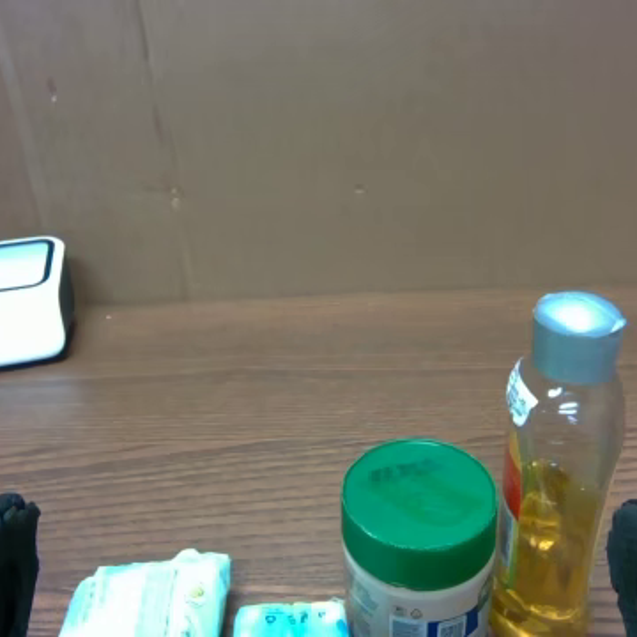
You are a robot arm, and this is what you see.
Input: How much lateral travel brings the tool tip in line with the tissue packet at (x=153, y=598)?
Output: Something like 0.083 metres to the left.
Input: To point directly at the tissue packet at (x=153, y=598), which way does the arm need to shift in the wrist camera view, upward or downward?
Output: Down.
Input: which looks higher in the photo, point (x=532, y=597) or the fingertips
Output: The fingertips are higher in the photo.
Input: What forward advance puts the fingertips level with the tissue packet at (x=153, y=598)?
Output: 0.109 metres more.
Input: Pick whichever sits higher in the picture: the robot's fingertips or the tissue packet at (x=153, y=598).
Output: In the picture, the robot's fingertips appear higher than the tissue packet at (x=153, y=598).
